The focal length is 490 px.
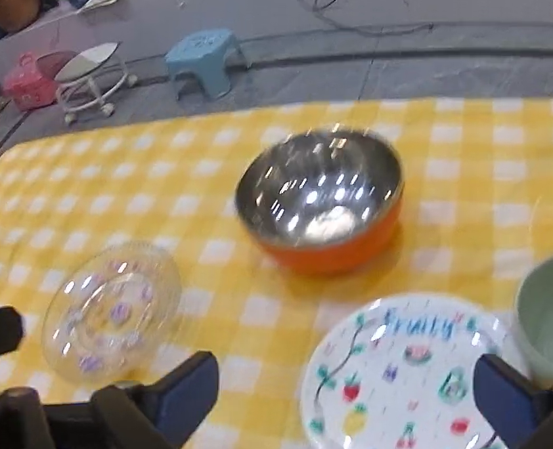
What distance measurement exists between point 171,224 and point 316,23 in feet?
4.447

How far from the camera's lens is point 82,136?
69.5 cm

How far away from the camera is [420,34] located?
4.812 feet

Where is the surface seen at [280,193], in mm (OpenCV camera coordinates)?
(3, -25, 397)

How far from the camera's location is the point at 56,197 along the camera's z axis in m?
0.596

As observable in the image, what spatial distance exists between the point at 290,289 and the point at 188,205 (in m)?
0.165

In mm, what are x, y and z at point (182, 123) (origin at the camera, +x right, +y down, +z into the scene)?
(-122, -129, 620)

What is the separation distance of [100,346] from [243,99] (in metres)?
1.154

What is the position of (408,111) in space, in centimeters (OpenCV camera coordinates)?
(14.0, -12.4, 51.1)

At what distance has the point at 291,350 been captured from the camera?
0.349 meters

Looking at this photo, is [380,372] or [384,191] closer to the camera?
[380,372]

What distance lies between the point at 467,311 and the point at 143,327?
0.851 ft

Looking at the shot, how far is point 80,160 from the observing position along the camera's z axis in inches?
25.20

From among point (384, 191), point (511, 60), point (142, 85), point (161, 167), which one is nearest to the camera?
point (384, 191)

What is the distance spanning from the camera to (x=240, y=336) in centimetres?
37.1

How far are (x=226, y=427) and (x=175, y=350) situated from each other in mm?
84

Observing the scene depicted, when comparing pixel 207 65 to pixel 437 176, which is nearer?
pixel 437 176

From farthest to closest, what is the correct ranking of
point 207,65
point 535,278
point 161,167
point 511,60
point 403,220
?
point 207,65, point 511,60, point 161,167, point 403,220, point 535,278

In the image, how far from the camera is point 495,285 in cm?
33.3

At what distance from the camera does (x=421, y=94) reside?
1.229 meters

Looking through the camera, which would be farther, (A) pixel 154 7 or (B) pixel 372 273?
(A) pixel 154 7

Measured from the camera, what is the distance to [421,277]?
1.175ft

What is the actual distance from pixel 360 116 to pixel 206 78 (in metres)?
1.036
